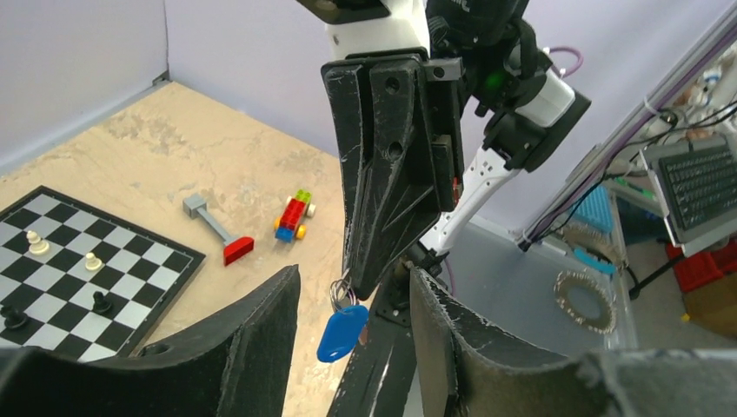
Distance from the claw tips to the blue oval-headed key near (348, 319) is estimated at 59 mm.
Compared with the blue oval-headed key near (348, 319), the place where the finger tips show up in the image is higher.
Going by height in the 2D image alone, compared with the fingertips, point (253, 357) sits lower.
